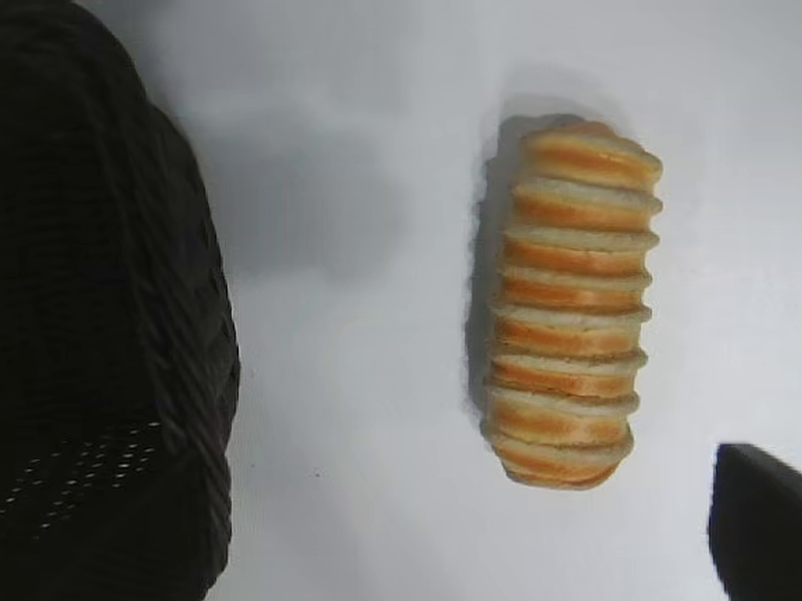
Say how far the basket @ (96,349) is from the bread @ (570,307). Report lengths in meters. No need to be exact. 0.19 meters.
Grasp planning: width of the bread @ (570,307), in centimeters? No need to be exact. 6 centimeters.
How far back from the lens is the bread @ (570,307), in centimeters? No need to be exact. 26 centimeters.
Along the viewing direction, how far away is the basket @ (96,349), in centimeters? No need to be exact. 30 centimeters.
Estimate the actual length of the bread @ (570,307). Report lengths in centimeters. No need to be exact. 14 centimeters.
